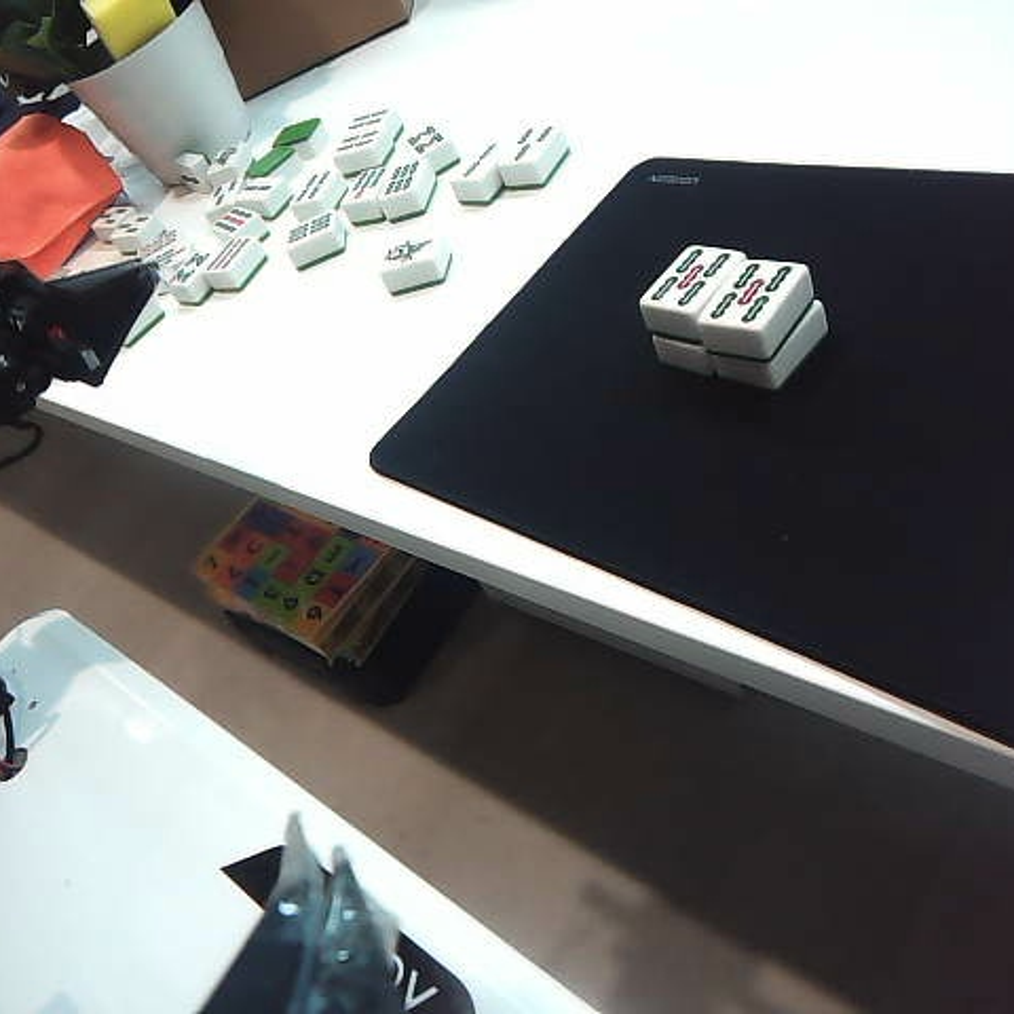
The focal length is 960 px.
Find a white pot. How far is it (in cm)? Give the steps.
Location: (172, 100)
Edges: (119, 136), (226, 65)
Size in the image = √((226 − 119)² + (136 − 65)²) = 128 px
Actual size ≈ 12.8 cm
Distance = focal length × actual size / size in the image = 960 × 12.8 / 128 = 96.0 cm
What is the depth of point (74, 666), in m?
0.56
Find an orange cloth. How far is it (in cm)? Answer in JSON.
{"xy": [45, 180], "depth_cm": 96.2}
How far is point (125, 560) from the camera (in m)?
1.96
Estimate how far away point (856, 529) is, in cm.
38.3
